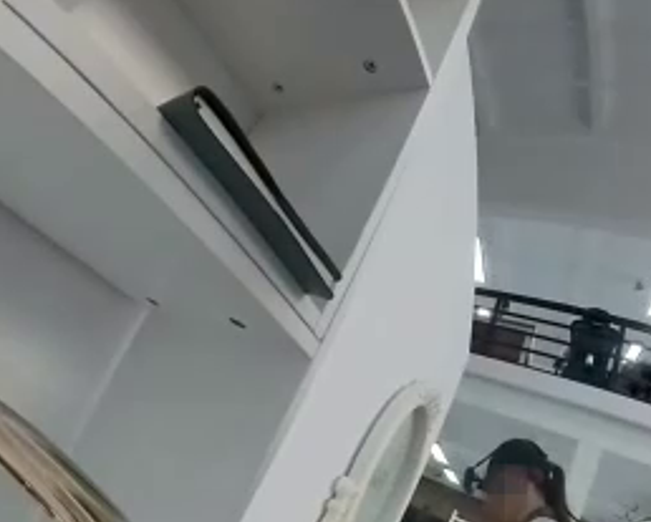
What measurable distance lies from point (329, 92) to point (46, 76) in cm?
39.3

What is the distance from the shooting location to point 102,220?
0.229 metres

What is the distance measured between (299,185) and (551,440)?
3797mm

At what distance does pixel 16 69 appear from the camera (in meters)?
0.118

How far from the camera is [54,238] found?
320mm

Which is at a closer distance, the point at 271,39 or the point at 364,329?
the point at 271,39

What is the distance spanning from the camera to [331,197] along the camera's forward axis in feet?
1.217

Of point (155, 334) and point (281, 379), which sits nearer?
point (281, 379)

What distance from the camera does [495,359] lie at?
380.3 cm

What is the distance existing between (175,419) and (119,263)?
149 millimetres

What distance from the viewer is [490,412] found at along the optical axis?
3522 millimetres

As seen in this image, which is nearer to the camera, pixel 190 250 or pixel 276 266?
pixel 190 250

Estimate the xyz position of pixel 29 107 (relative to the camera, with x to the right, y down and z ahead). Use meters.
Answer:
(-0.123, -0.077, 0.139)

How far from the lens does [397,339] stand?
43.41 inches

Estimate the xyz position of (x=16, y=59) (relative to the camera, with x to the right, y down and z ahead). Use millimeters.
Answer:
(-107, -85, 114)

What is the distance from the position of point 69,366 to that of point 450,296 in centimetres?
141.6

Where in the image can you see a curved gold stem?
[82, 510]

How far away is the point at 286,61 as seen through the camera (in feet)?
1.526
